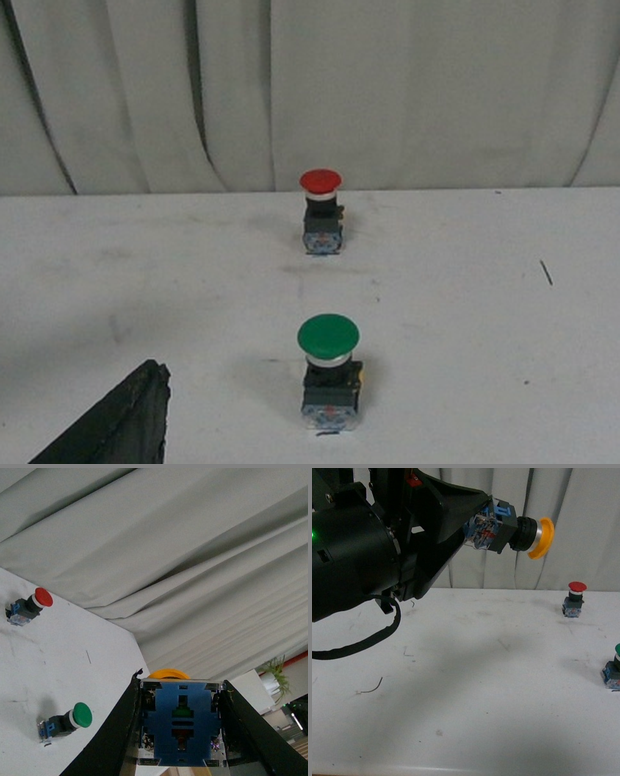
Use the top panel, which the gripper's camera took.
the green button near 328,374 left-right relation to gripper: left
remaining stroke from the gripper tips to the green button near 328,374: 21 cm
